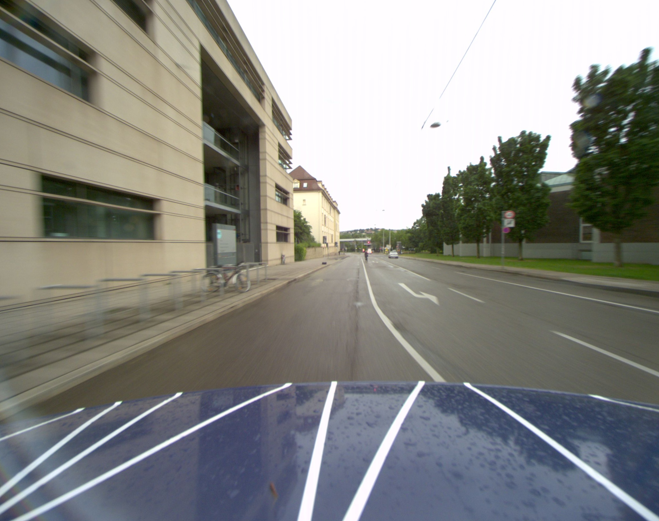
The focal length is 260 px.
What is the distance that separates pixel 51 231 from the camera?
9.36 meters

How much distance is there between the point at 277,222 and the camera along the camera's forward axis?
1010 inches

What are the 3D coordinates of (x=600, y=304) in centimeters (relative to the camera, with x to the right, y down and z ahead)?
(829, 133, 778)

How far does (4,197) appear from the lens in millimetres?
6177

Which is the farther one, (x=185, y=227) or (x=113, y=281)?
(x=185, y=227)

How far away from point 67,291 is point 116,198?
393 cm

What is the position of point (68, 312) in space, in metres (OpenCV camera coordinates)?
(-6.78, 1.32, 6.92)

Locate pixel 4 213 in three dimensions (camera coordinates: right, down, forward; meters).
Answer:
(-7.58, -1.11, 6.18)

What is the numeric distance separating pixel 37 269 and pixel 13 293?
72 cm

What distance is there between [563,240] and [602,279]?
21.5 meters

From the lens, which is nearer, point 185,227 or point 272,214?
point 185,227

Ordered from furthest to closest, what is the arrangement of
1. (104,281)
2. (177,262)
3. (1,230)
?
(177,262), (104,281), (1,230)

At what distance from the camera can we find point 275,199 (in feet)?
82.8

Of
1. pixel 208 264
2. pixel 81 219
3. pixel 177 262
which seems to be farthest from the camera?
pixel 208 264

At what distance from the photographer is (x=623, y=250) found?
2154 centimetres

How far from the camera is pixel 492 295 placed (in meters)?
9.47

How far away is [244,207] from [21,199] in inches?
767

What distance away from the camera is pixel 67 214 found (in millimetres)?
7946

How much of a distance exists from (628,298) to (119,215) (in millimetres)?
18422

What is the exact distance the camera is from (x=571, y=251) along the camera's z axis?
2930cm

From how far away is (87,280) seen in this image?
806 centimetres

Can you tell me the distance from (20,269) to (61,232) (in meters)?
3.60

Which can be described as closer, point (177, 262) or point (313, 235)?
point (177, 262)
